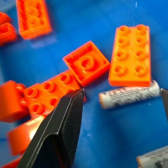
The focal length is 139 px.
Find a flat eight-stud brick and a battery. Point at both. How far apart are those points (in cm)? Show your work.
Flat eight-stud brick: pixel (130, 54), depth ≈ 11.8 cm
Battery: pixel (129, 94), depth ≈ 10.9 cm
Offset in the image plane ≈ 3.4 cm
Depth offset = 11.8 − 10.9 = 0.9 cm
Total distance = √(offset in the image plane² + depth offset²) = √(3.4² + 0.9²) = 3.5 cm
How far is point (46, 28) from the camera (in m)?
0.153
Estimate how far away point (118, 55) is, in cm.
11.9
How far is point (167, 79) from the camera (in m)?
0.121
